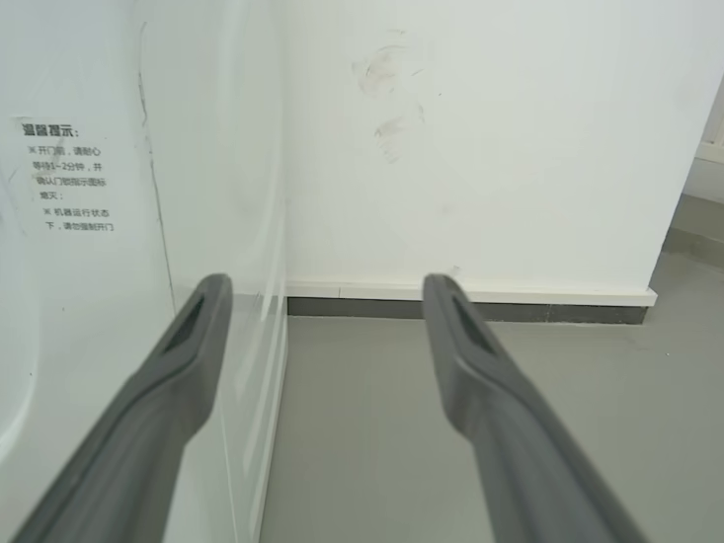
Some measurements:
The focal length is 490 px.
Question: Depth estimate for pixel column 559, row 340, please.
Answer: 94 cm

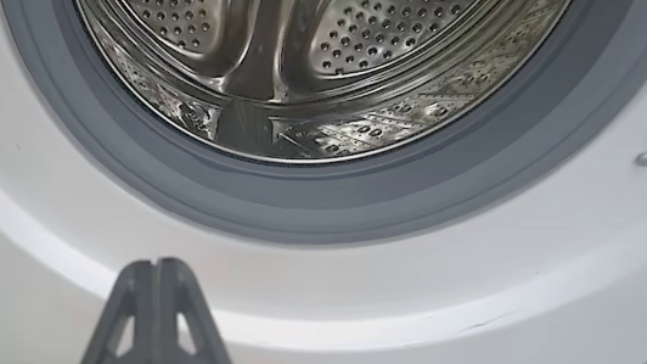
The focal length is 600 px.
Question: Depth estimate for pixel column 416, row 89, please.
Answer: 73 cm

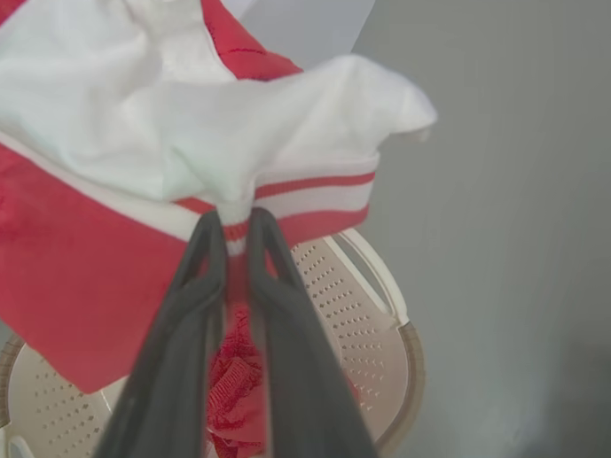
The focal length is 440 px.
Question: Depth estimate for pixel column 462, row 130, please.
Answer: 58 cm

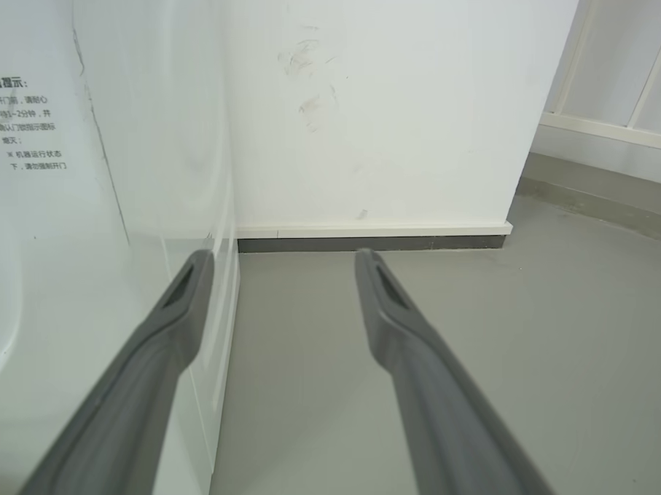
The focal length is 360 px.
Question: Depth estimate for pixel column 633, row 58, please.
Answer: 120 cm

